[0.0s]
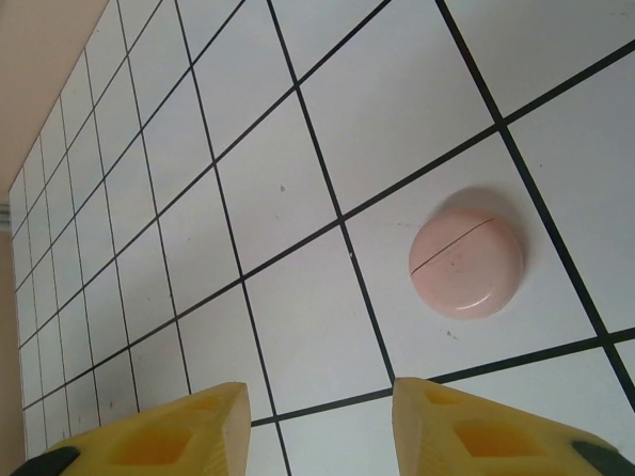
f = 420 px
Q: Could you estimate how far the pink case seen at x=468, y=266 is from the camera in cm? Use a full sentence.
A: The estimated depth of the pink case seen at x=468, y=266 from the camera is 17.8 centimetres.
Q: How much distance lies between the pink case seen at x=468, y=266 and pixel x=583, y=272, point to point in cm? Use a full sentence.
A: The 3D distance between the pink case seen at x=468, y=266 and pixel x=583, y=272 comes to 4.4 centimetres.
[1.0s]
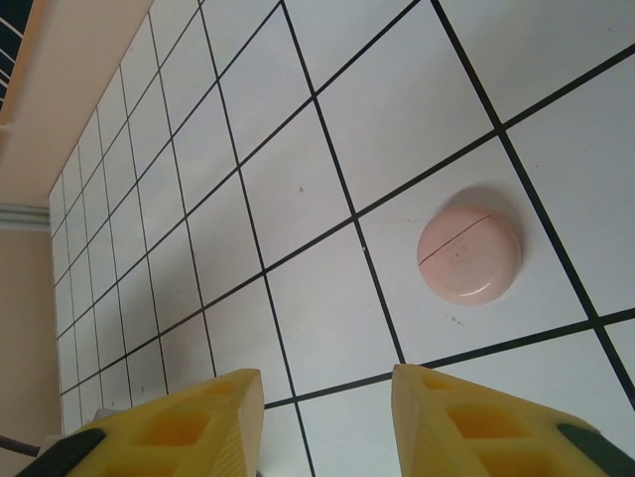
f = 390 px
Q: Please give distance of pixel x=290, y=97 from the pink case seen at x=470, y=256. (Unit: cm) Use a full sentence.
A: A straight line from pixel x=290, y=97 to the pink case seen at x=470, y=256 would be 19.5 centimetres long.
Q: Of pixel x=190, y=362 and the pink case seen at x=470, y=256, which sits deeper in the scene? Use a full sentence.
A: Between pixel x=190, y=362 and the pink case seen at x=470, y=256, the object deeper in the scene is pixel x=190, y=362.
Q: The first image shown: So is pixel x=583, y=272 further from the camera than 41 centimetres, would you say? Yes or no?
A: No.
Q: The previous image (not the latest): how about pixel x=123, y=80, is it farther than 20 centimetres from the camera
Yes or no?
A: Yes.
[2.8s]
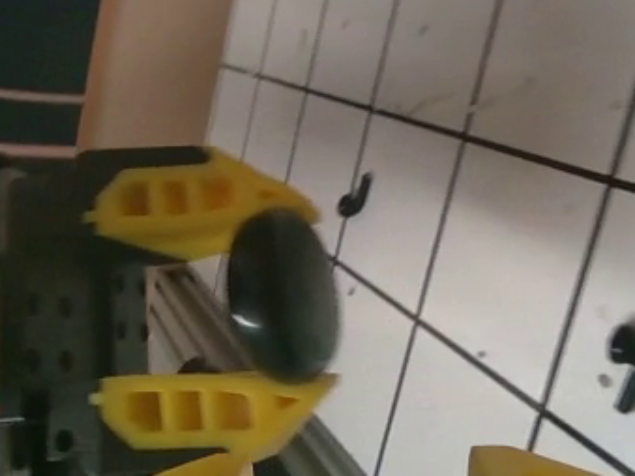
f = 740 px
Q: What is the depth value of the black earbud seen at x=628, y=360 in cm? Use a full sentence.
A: The black earbud seen at x=628, y=360 appears at a camera distance of 26.8 centimetres.
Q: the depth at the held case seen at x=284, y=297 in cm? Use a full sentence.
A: The distance between the lens and the held case seen at x=284, y=297 is 19.2 centimetres.
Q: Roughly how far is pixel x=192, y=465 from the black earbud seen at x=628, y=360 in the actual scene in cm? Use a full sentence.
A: The straight-line distance between pixel x=192, y=465 and the black earbud seen at x=628, y=360 is 22.3 centimetres.
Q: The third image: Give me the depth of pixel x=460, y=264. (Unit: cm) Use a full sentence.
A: Relative to the camera, pixel x=460, y=264 sits at a depth of 36.9 centimetres.
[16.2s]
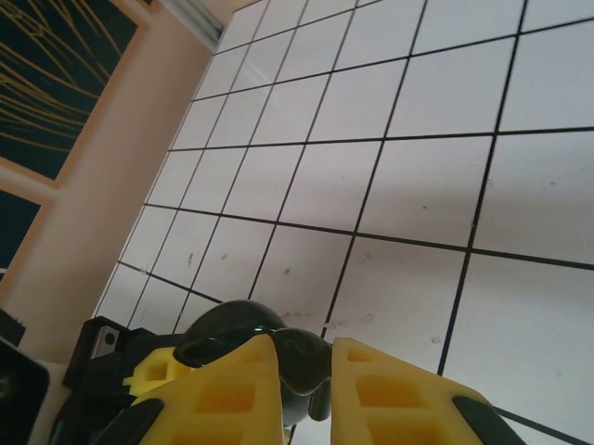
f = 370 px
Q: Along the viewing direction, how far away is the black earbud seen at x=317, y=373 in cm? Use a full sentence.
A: Measured from the camera, the black earbud seen at x=317, y=373 is 8.6 centimetres away.
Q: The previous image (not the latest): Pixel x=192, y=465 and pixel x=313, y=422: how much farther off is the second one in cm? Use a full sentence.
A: Pixel x=313, y=422 is more remote from the camera than pixel x=192, y=465 by 40.2 centimetres.
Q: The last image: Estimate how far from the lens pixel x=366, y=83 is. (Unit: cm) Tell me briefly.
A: The photo places pixel x=366, y=83 at a depth of 40.2 centimetres.
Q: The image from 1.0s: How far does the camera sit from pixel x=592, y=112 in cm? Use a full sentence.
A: Seen from the camera, pixel x=592, y=112 lies at a depth of 17.0 centimetres.
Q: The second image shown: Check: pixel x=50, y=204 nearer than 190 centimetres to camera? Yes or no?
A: Yes.
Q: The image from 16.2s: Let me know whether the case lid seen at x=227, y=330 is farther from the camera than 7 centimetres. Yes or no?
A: Yes.
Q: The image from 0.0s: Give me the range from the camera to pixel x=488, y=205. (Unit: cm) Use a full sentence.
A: From where the picture was taken, pixel x=488, y=205 is about 19.5 centimetres away.
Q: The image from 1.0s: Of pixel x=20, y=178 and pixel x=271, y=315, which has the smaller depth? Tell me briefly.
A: Depth-wise, of pixel x=20, y=178 and pixel x=271, y=315, the nearer is pixel x=271, y=315.
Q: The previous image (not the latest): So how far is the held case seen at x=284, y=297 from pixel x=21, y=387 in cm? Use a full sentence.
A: In the real scene, the held case seen at x=284, y=297 and pixel x=21, y=387 are separated by 7.8 centimetres, point to point.
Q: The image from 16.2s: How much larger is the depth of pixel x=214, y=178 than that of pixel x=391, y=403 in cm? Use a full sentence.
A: Seen from the camera, pixel x=214, y=178 lies further off than pixel x=391, y=403 by about 43.5 centimetres.
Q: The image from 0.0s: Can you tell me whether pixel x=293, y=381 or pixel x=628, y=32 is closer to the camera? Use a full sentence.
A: Between pixel x=293, y=381 and pixel x=628, y=32, the one that comes first in depth is pixel x=628, y=32.
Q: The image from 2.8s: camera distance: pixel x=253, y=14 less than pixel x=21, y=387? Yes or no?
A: No.
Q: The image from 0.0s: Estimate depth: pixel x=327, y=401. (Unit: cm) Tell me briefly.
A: From the lens, pixel x=327, y=401 is about 25.2 centimetres away.
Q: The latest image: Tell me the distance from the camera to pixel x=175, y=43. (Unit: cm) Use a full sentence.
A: Seen from the camera, pixel x=175, y=43 lies at a depth of 69.4 centimetres.
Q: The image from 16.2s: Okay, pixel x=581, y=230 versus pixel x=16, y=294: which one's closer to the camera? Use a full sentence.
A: In the comparison between pixel x=581, y=230 and pixel x=16, y=294, the closer to the camera is pixel x=581, y=230.
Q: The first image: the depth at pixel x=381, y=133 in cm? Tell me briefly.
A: The z-distance from the camera to pixel x=381, y=133 is 23.7 centimetres.
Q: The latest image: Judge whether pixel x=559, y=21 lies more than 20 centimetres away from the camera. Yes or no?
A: Yes.
